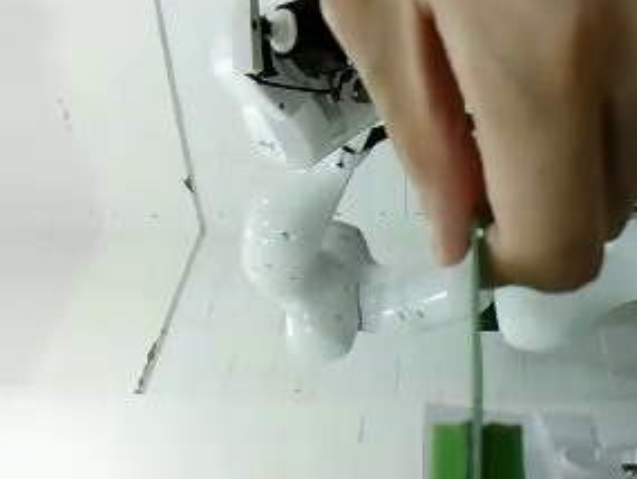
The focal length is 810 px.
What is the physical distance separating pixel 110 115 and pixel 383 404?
178.4 cm

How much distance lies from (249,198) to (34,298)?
1152 millimetres

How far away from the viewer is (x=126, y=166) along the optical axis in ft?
12.368

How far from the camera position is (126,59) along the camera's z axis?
11.126 ft

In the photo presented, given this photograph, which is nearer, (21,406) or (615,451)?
(615,451)

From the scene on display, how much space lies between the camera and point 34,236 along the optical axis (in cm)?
406.0

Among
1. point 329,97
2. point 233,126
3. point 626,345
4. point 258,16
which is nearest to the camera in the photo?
point 258,16

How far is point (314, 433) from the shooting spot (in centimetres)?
299.8

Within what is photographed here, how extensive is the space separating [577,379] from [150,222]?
2.197 metres

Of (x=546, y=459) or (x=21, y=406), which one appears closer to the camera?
(x=546, y=459)

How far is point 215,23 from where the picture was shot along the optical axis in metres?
3.246

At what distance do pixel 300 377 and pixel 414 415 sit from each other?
50.1 centimetres

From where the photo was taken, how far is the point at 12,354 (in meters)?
3.406

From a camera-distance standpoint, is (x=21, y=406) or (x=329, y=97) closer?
(x=329, y=97)

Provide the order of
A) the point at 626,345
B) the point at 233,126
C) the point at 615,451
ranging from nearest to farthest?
the point at 615,451, the point at 626,345, the point at 233,126

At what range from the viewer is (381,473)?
283.2 centimetres

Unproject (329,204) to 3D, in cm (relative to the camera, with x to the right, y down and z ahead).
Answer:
(1.4, -4.4, 102.8)

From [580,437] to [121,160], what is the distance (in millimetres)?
2858

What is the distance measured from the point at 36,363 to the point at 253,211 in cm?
266.5

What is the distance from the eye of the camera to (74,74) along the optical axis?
3.460 metres

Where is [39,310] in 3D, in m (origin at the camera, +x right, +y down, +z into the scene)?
(-1.330, 0.322, 3.621)

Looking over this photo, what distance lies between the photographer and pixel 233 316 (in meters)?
3.541

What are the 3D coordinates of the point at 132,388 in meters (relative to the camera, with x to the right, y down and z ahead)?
(-0.781, 0.605, 3.223)
